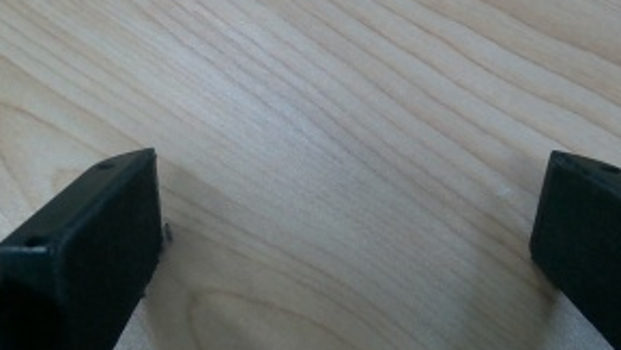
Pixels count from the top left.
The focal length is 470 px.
Input: distance camera the surface at (342, 164)
Reply in plain English.
Output: I'd say 11.0 centimeters.
Input: What's the distance from my viewpoint to the surface at (394, 278)? Reply in plain English.
Output: Around 9.9 centimeters.
Input: Need depth of the surface at (619, 28) from the camera. Reply in plain English.
Output: Its depth is about 12.9 centimeters.
Input: How much distance separates the camera from the surface at (220, 144)? Reply in plain English.
Output: Maybe 11.1 centimeters.
Input: Distance of the surface at (31, 104) from the lens? Reply in plain English.
Output: Roughly 11.6 centimeters from the viewpoint.
Input: Tell me the distance between the camera and the surface at (598, 301). Reply in plain English.
Output: Around 7.5 centimeters.
